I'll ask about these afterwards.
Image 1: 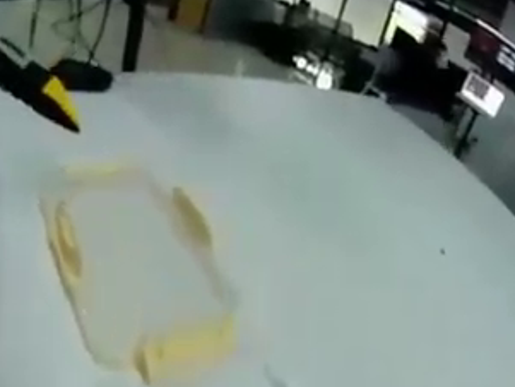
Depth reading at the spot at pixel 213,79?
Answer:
Around 66.5 cm.
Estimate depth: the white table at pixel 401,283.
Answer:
Estimated at 35.2 cm.
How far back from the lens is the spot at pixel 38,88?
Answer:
It's 22.4 cm away.
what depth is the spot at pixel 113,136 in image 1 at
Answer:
That's 37.9 cm.
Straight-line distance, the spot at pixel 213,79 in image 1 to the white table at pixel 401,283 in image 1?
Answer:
Looks like 49.2 cm.
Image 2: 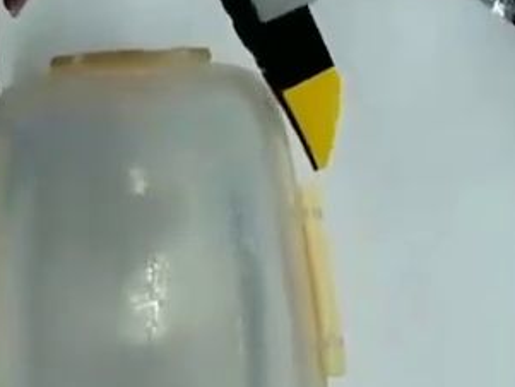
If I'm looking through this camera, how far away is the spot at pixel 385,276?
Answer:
It's 20.3 cm away.
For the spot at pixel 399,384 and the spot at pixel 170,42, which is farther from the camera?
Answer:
The spot at pixel 170,42 is further away.
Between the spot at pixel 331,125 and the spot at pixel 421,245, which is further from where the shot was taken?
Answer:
It's the spot at pixel 421,245.
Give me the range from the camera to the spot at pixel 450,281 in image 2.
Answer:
Looks like 21.9 cm.
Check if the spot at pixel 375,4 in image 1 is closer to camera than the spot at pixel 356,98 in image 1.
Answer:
No
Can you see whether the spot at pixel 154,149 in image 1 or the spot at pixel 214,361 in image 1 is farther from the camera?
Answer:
The spot at pixel 154,149 in image 1, it's more distant.
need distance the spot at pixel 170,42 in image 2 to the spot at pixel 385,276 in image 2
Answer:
Just about 20.5 cm.
